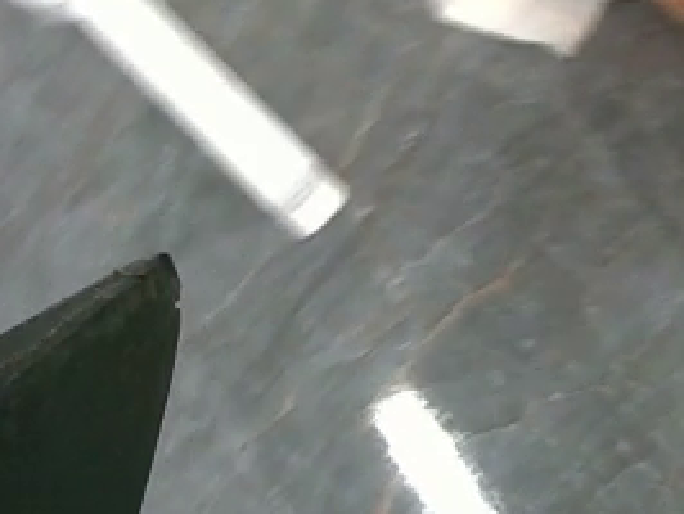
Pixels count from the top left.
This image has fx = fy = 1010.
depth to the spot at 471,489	45 centimeters
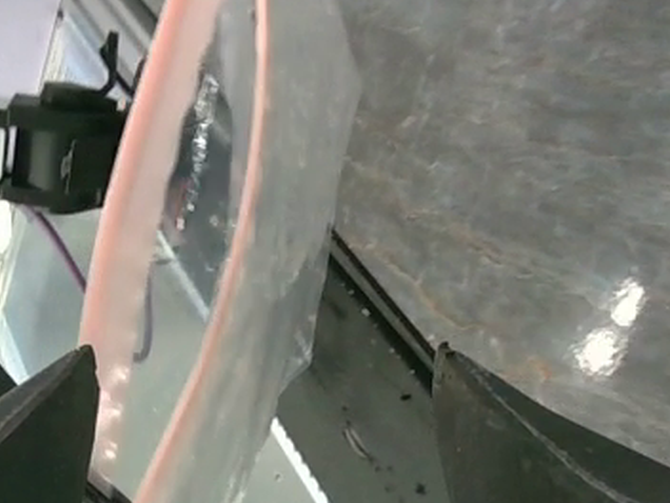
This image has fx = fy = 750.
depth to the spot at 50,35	80 centimeters
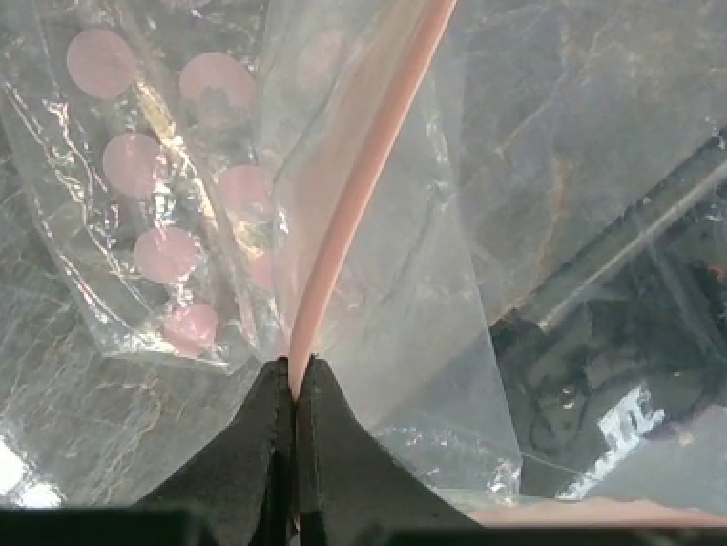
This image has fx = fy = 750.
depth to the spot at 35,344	31 centimeters
